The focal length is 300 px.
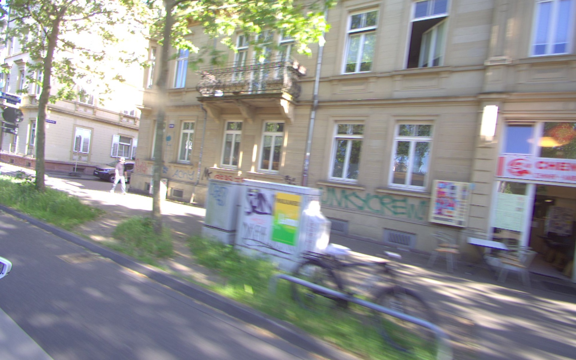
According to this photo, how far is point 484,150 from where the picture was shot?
24.4 ft

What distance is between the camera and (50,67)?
9132mm

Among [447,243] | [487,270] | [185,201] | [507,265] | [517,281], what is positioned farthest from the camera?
[185,201]

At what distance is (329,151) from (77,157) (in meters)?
21.1

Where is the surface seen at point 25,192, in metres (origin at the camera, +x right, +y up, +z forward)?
(-7.83, -0.12, 8.79)

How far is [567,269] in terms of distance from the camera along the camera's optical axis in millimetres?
7755

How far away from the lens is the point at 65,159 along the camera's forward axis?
23267mm

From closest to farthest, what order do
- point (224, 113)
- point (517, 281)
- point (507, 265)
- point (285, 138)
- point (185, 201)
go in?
point (507, 265) < point (517, 281) < point (285, 138) < point (224, 113) < point (185, 201)

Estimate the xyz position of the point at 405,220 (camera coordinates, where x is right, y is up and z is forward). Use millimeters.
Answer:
(3340, -910, 8527)

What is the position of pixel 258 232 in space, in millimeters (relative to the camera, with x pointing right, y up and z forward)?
(-564, -776, 5418)

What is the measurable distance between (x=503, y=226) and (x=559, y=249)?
280 cm

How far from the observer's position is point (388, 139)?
29.1 ft

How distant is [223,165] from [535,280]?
10653mm

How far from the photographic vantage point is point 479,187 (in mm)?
7474

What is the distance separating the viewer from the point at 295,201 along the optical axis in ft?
16.5

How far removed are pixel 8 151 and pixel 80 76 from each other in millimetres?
21084

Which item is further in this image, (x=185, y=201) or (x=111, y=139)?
(x=111, y=139)

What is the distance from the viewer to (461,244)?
755 centimetres

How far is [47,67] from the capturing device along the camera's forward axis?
9.06 meters

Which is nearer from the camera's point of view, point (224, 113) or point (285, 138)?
point (285, 138)

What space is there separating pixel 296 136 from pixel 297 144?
0.28m

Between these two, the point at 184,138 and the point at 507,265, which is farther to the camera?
the point at 184,138

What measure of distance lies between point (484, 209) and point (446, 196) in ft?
2.94
